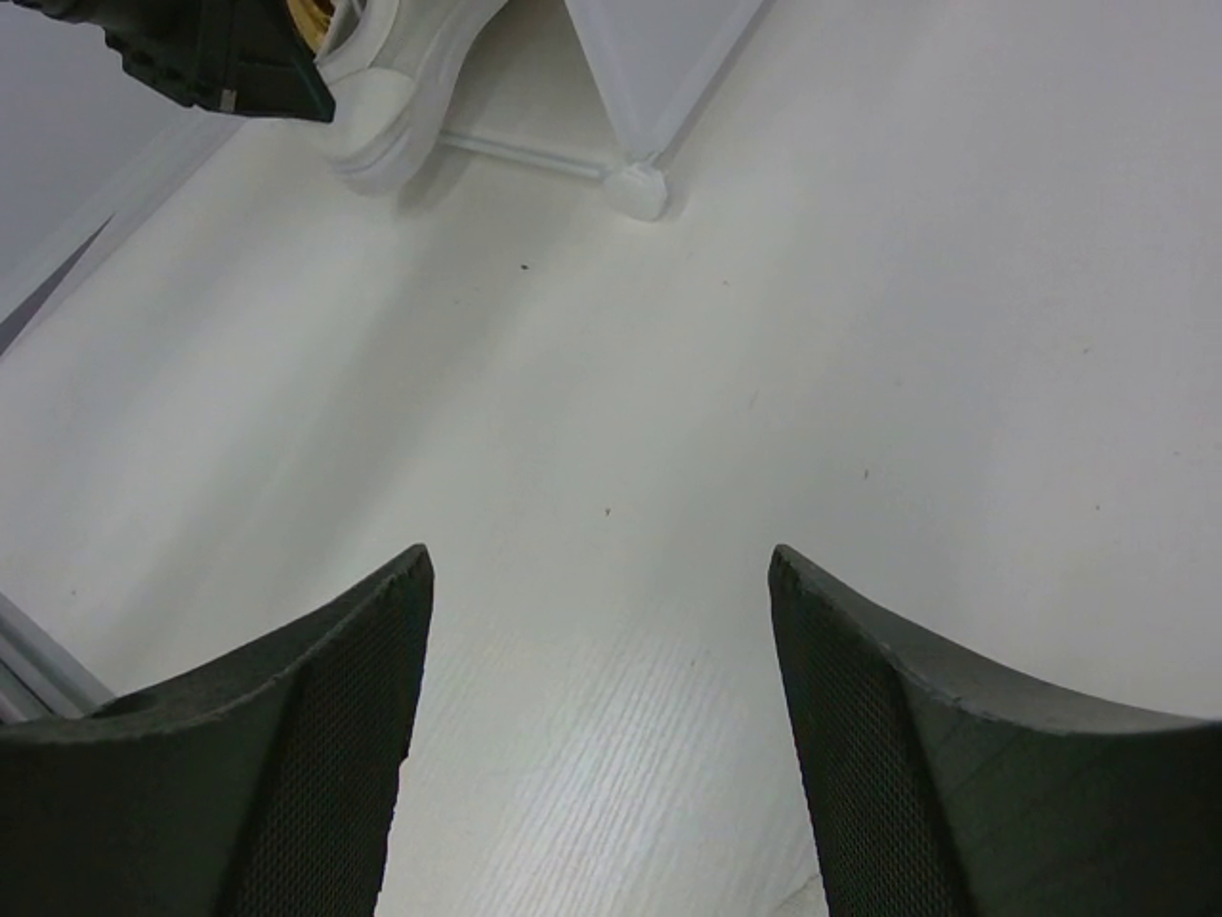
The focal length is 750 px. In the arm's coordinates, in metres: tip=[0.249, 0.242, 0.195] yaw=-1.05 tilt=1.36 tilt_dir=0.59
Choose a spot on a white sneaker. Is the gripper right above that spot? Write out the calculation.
White sneaker: at (392, 56)
Spot straight below the gripper: (746, 708)
Error right in the image ≈ -0.146 m
Error up in the image ≈ 0.340 m
Image right, in the arm's axes = (cos(yaw), sin(yaw)) = (cos(-1.05), sin(-1.05)) = (0.498, -0.867)
Image up, in the arm's axes = (-sin(yaw), cos(yaw)) = (0.867, 0.498)
Move = error right × image right + error up × image up = -0.146 × (0.498, -0.867) + 0.340 × (0.867, 0.498) = (0.222, 0.296) m
Goal = tip + move = (0.249, 0.242) + (0.222, 0.296) = (0.471, 0.538) m
Distance to move = √(0.222² + 0.296²) = 0.370 m
Lined up (within 0.02 m)? 0.370 ≥ 0.02, so no
